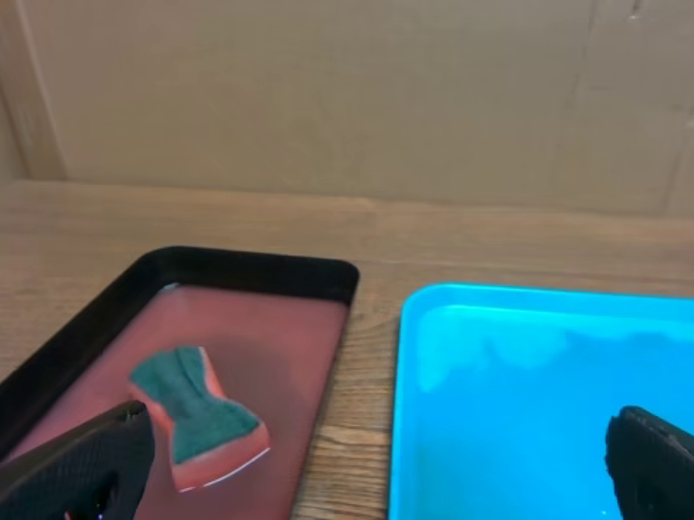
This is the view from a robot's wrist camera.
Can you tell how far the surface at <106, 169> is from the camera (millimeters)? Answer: It's roughly 673 millimeters from the lens.
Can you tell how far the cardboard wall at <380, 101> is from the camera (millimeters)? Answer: It's roughly 568 millimeters from the lens.
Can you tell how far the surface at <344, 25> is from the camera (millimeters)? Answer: It's roughly 534 millimeters from the lens.
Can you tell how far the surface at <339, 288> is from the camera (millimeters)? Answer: It's roughly 404 millimeters from the lens.
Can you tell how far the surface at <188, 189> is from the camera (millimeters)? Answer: It's roughly 652 millimeters from the lens.
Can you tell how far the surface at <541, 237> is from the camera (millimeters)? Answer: It's roughly 520 millimeters from the lens.
